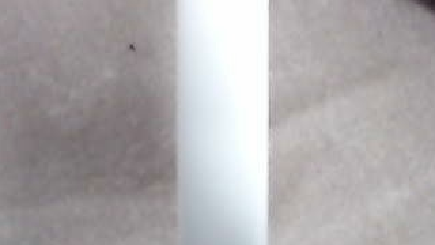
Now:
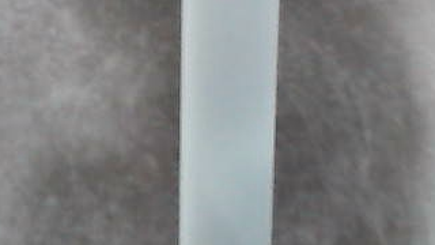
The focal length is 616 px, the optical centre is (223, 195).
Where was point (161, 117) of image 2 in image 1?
[97, 110]
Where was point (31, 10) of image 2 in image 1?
[30, 81]
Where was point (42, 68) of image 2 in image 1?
[40, 103]
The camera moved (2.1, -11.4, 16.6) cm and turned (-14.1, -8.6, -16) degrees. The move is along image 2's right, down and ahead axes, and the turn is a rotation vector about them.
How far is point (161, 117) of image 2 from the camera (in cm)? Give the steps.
Match in image 1: (97, 110)
Lens distortion: small
Corrected for the turn = (97, 110) rotated by (14.1, 8.6, 16) degrees = (236, -70)
Parallax in y = -70 − 117 = -187 px
Pixels from centre = -70 − 195 = -265 px
Depth = (focal length × move down − pixels from centre × move ahead) / parallax = (616 × (-11.4) − (-265) × 16.6) / (-187) = (-7022.4 − (-4399)) / (-187) = -2623.4 / (-187) = 14.0 cm
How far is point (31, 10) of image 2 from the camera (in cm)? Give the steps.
Match in image 1: (30, 81)
Lens distortion: small
Corrected for the turn = (30, 81) rotated by (14.1, 8.6, 16) degrees = (177, -119)
Parallax in x = 177 − 31 = 146 px
Pixels from centre = 177 − 223 = -46 px
Depth = (focal length × move right − pixels from centre × move ahead) / parallax = (616 × 2.1 − (-46) × 16.6) / 146 = (1293.6 − (-763.6)) / 146 = 2057.2 / 146 = 14.1 cm
